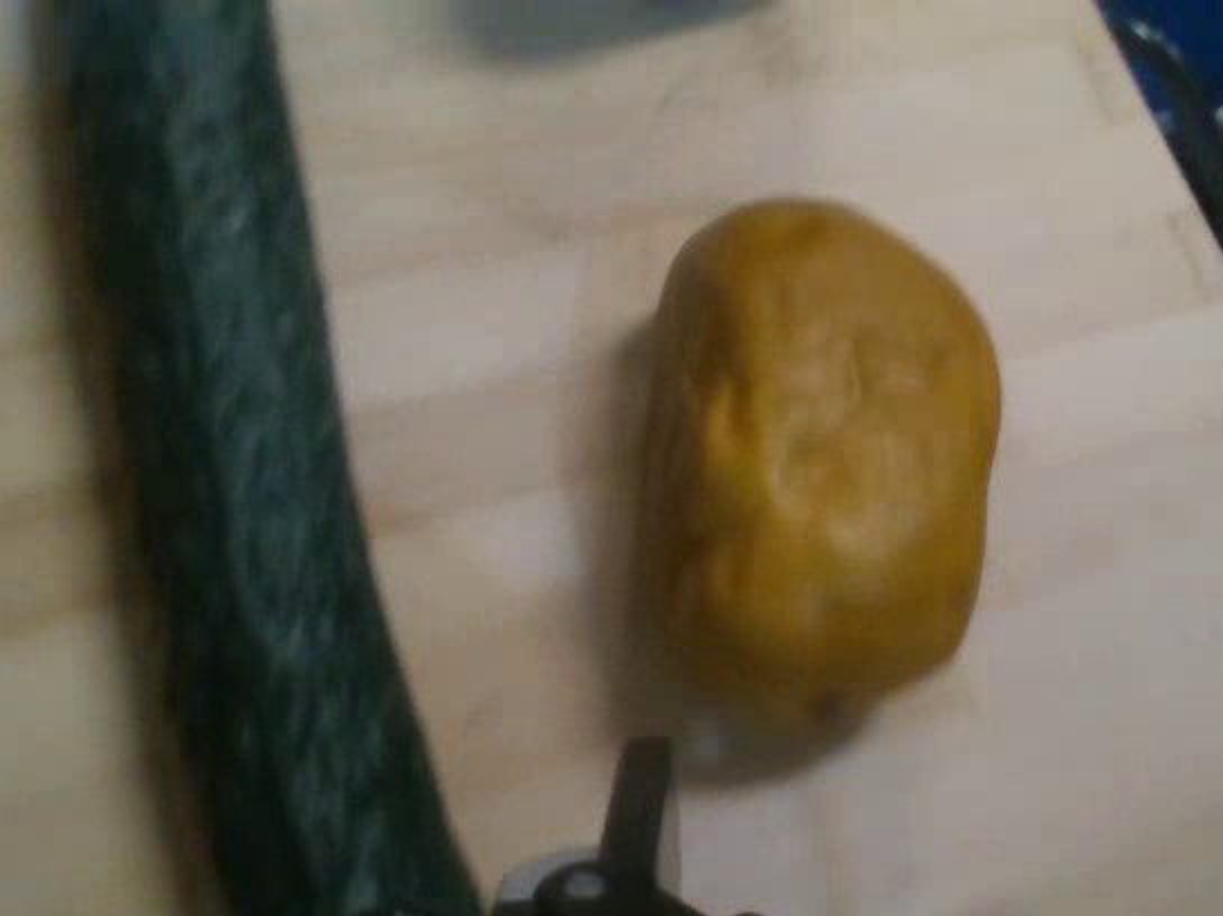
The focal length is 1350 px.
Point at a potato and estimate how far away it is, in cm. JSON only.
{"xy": [820, 461], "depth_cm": 21.4}
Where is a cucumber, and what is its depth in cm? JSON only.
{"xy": [250, 564], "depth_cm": 20.7}
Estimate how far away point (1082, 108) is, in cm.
30.3
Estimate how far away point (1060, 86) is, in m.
0.304
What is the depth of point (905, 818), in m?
0.243
